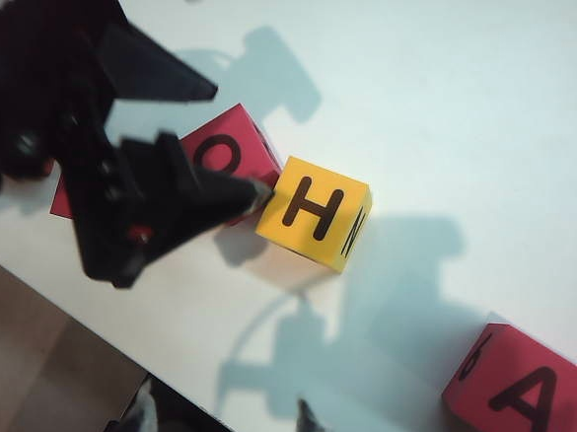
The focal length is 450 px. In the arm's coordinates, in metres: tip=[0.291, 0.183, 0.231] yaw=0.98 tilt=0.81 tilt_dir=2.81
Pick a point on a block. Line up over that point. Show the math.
Block: at (512, 389)
Spot straight below the gripper: (339, 363)
Error right in the picture: about 0.087 m
Error up in the picture: about -0.006 m
Picture right, in the arm's axes = (cos(yaw), sin(yaw)) = (cos(0.98), sin(0.98)) = (0.557, 0.830)
Picture up, in the arm's axes = (-sin(yaw), cos(yaw)) = (-0.830, 0.557)
Move = error right * picture right + error up * picture up = 0.087 * (0.557, 0.830) + (-0.006) * (-0.830, 0.557) = (0.053, 0.069) m
Goal = tip + move = (0.291, 0.183) + (0.053, 0.069) = (0.344, 0.252) m
Distance to move = sqrt(0.053^2 + 0.069^2) = 0.087 m
Lined up before the move (within 0.02 m)? 0.087 >= 0.02, so no
